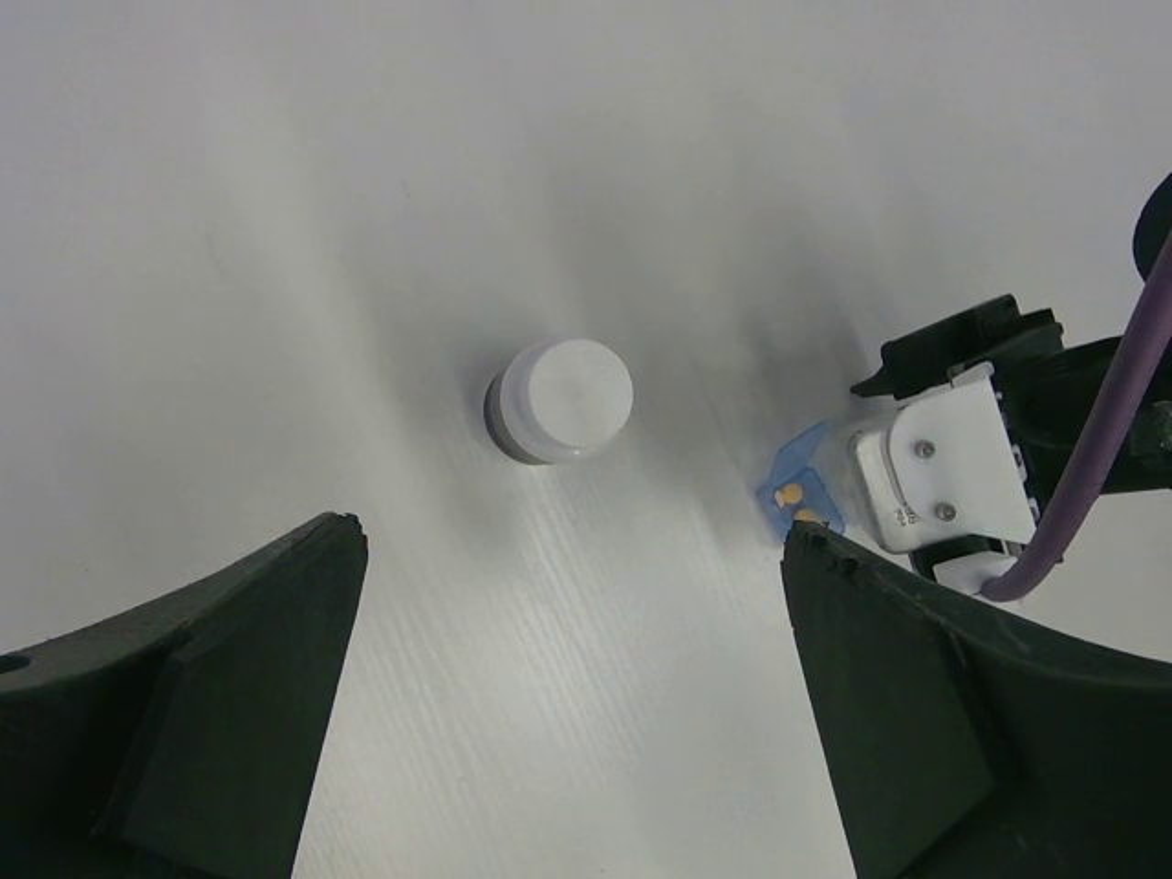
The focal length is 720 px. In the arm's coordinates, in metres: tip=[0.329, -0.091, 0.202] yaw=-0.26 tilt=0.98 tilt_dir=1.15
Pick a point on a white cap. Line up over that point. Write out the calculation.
White cap: at (561, 400)
Where the gripper would land: (481, 514)
Gap right in the image ≈ 0.018 m
Gap up in the image ≈ 0.041 m
Image right, in the arm's axes = (cos(yaw), sin(yaw)) = (cos(-0.26), sin(-0.26)) = (0.966, -0.257)
Image up, in the arm's axes = (-sin(yaw), cos(yaw)) = (0.257, 0.966)
Move = gap right × image right + gap up × image up = 0.018 × (0.966, -0.257) + 0.041 × (0.257, 0.966) = (0.028, 0.035) m
New position = tip + move = (0.329, -0.091) + (0.028, 0.035) = (0.357, -0.056) m
Length of the move = √(0.028² + 0.035²) = 0.045 m
Already lined up (within 0.02 m)? 0.045 ≥ 0.02, so no
